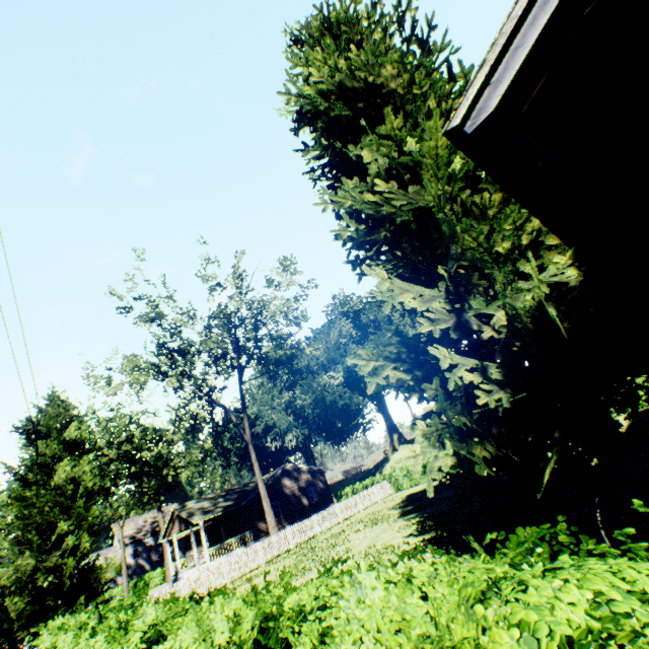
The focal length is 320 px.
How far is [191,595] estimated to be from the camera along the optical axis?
5273 millimetres

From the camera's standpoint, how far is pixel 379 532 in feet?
52.2

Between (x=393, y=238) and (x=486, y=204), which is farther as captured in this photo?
(x=393, y=238)

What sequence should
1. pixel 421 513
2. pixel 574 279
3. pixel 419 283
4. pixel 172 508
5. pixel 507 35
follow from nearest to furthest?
pixel 507 35
pixel 574 279
pixel 419 283
pixel 421 513
pixel 172 508

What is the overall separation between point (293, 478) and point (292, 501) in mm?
2372

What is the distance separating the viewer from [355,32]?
11.8 m

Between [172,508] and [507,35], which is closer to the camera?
[507,35]

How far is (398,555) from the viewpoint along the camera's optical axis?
2.86 metres

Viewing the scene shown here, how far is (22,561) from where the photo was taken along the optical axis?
18.3 m

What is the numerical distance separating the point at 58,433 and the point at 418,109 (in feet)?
95.8

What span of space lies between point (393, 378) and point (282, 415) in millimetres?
39708

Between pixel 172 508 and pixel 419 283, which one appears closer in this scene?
pixel 419 283

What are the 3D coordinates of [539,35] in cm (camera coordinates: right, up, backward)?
(129, 173, -194)

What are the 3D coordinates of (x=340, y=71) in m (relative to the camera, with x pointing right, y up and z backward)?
(0.50, 7.97, -10.23)

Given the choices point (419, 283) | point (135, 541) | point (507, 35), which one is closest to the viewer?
point (507, 35)

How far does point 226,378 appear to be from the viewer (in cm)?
3144

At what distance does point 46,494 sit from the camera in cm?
2041

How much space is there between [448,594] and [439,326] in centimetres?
546

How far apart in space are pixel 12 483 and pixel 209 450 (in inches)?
2197

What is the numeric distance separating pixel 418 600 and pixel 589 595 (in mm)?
1234

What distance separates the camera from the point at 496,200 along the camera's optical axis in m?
7.58

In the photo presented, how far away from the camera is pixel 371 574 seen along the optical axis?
6.69 feet

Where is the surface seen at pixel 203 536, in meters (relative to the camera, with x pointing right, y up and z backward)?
(-10.60, -18.58, -28.38)
